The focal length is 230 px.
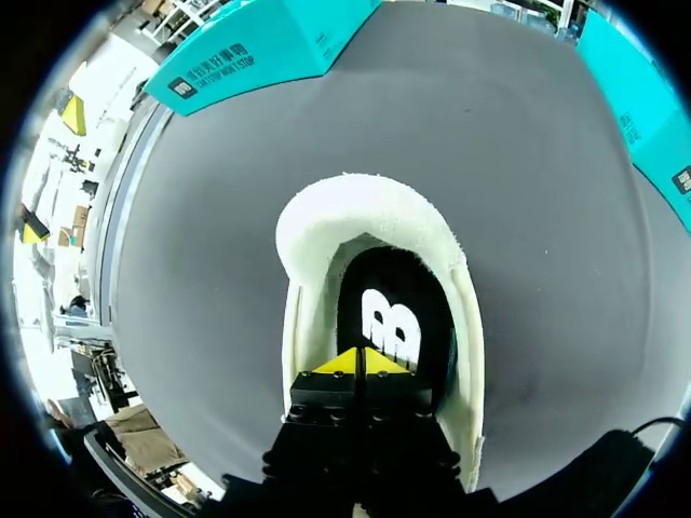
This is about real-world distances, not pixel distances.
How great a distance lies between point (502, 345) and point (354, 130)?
8.38 inches

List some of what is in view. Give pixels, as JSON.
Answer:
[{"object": "shoe", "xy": [367, 205]}]

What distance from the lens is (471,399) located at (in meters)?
0.06

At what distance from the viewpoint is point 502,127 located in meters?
0.14

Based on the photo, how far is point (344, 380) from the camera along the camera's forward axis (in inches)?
3.01

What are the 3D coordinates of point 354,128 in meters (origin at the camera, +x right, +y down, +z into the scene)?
(-0.007, -0.122, 0.177)

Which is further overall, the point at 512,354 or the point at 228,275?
the point at 228,275

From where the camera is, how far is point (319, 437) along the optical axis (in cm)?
5.5

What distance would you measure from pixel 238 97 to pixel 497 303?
412 mm

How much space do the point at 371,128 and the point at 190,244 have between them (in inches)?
9.46

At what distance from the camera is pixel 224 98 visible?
0.24 meters

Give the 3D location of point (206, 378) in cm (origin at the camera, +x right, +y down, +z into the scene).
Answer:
(-18.2, 13.1, 19.4)

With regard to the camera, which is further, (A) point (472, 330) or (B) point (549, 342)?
(B) point (549, 342)

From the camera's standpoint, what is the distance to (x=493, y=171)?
0.477 feet

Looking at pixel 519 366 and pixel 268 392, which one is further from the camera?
pixel 268 392

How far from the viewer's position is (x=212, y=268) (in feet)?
0.66

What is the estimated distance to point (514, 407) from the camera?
0.12 metres

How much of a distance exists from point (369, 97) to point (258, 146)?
0.419ft
